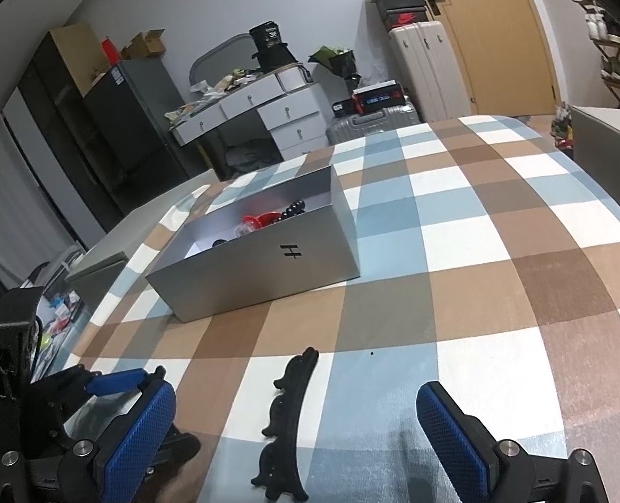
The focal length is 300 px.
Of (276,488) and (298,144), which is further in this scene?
(298,144)

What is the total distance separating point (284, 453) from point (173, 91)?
255.0 centimetres

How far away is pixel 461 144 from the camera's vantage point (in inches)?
15.15

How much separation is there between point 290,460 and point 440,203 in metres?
0.256

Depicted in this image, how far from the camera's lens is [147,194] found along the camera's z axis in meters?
2.136

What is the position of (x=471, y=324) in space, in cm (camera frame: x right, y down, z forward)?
(9.6, 4.0, 15.6)

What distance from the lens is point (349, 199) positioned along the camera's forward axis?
359 millimetres

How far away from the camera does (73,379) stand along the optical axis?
0.181m

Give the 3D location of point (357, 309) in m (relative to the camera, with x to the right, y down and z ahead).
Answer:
(0.033, 0.040, 0.204)

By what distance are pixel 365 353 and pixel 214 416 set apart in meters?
0.107

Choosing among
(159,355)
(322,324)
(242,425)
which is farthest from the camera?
(159,355)

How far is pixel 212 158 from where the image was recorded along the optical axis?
2.110 meters

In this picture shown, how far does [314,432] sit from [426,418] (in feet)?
0.232

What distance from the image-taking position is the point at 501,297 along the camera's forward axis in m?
0.161

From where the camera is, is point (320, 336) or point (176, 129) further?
point (176, 129)

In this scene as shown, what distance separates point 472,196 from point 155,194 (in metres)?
2.341

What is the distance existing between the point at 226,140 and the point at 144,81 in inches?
32.74

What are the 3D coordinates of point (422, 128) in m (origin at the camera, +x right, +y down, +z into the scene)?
(0.209, -0.235, 0.505)

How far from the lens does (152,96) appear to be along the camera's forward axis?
175.5 cm

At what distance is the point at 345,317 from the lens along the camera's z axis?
0.663 ft

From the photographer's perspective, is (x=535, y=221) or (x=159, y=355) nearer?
(x=535, y=221)

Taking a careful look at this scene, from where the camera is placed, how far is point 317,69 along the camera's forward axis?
177.8 centimetres

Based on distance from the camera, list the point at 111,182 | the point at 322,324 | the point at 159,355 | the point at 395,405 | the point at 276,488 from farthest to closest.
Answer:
the point at 111,182 → the point at 159,355 → the point at 322,324 → the point at 395,405 → the point at 276,488
